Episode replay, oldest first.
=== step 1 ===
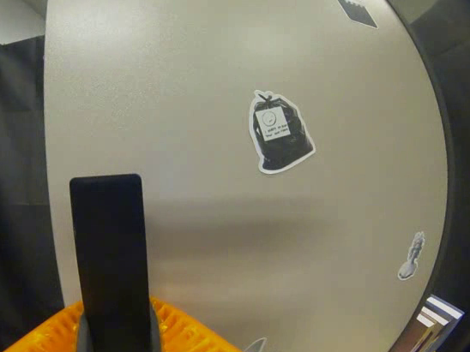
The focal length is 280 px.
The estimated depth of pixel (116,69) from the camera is 171mm.
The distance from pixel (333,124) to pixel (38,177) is 431mm.
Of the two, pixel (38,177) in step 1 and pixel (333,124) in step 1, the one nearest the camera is pixel (333,124) in step 1.
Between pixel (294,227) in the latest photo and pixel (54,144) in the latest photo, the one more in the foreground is pixel (54,144) in the latest photo.
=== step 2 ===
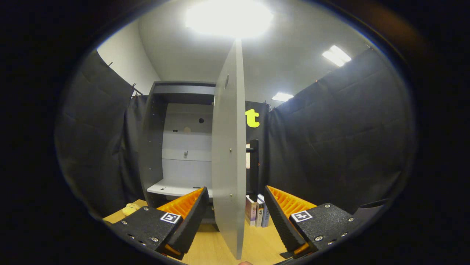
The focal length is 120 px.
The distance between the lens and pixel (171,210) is 74mm.
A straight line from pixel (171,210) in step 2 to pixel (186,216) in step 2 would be 16mm long.
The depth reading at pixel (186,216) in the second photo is 70mm.
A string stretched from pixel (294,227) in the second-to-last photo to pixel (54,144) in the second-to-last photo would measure 180mm.
